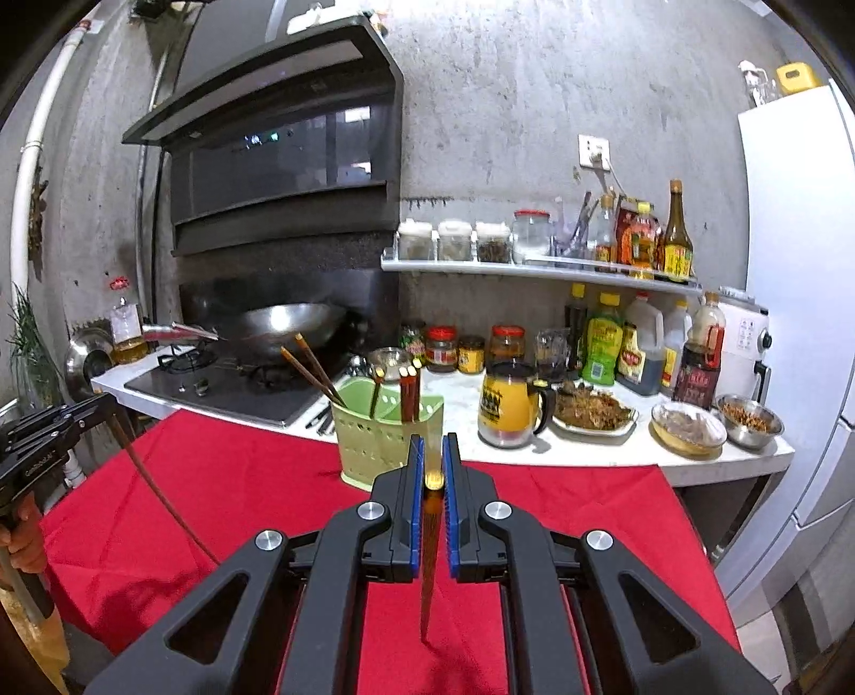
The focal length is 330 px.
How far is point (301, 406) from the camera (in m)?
0.653
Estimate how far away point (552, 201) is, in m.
0.733
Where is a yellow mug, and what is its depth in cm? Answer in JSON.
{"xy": [514, 396], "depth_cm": 50.6}
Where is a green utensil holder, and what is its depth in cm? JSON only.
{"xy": [372, 447], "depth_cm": 40.7}
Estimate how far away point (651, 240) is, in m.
0.619
